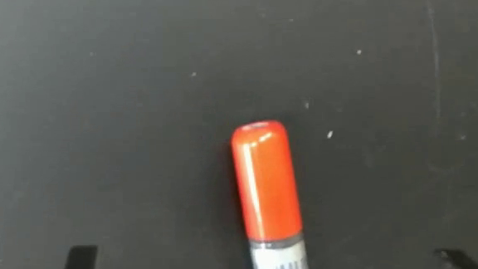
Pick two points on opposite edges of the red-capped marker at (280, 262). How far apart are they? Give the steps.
Actual span ≈ 1.7 cm
Edges: (254, 267), (305, 259)
Span in the image = √((305 − 254)² + (267 − 259)²) = 52 px
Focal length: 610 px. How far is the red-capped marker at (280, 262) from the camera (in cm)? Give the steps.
Depth = focal length × actual span ÷ span in the image = 610 × 1.7 ÷ 52 = 19.9 cm
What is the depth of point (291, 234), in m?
0.198
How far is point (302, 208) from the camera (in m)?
0.213
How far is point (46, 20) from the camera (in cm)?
19.0
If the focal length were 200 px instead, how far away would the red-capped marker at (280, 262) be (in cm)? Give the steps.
Depth = focal length × actual span ÷ span in the image = 200 × 1.7 ÷ 52 = 6.5 cm
